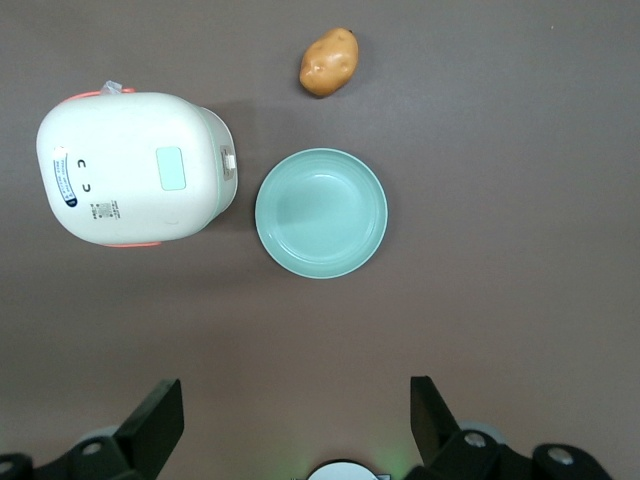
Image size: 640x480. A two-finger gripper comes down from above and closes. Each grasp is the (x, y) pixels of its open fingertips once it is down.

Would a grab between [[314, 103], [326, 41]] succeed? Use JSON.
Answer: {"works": false, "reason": "finger_hits_object"}

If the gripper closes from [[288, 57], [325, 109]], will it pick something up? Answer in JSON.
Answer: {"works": false, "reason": "slips"}

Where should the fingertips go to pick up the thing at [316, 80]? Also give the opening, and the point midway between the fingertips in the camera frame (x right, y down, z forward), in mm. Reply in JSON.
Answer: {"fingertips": [[309, 38], [350, 90]], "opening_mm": 87, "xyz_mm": [8, -242, 529]}

